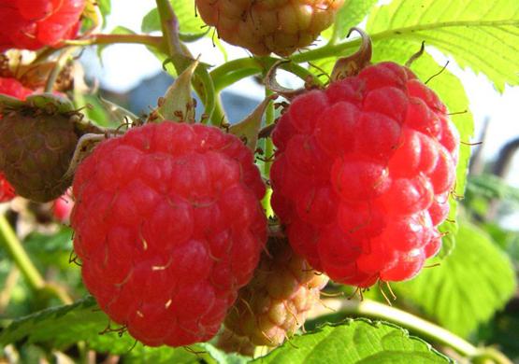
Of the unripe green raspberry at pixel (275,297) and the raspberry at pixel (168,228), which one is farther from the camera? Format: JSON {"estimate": "unripe green raspberry"}
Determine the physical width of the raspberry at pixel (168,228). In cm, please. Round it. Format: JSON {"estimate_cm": 2}
